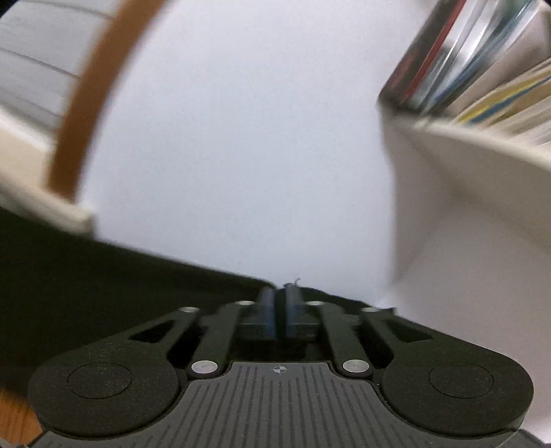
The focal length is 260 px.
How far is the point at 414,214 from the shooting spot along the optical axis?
0.428m

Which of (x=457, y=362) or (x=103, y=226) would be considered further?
(x=103, y=226)

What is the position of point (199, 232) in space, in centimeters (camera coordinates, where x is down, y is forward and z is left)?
(0.3, 36.7, 12.1)

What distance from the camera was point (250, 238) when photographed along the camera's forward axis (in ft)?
1.273

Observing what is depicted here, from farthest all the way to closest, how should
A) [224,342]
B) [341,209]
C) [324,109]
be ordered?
[341,209], [324,109], [224,342]

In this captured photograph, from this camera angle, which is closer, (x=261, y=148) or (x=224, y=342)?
(x=224, y=342)

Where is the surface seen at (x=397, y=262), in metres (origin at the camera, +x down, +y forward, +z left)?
(0.062, 0.469, -0.228)

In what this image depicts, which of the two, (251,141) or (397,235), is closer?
(251,141)

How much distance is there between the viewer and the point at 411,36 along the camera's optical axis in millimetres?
284

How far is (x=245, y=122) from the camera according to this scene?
0.314 metres

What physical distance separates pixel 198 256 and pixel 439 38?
47.2 cm

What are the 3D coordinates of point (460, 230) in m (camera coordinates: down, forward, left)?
(0.000, 0.401, -0.337)

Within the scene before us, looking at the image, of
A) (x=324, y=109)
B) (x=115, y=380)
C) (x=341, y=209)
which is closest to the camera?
(x=115, y=380)

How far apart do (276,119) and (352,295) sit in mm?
349

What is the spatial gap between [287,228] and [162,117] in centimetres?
24.3

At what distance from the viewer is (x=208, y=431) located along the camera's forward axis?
36mm

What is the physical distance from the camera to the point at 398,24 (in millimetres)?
274

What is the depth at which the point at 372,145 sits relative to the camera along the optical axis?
358 millimetres

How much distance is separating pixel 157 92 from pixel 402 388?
0.363 metres

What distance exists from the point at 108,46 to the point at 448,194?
61.0 cm

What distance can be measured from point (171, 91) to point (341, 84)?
22.9 cm

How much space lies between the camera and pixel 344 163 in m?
0.364

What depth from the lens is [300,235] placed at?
40.3 cm
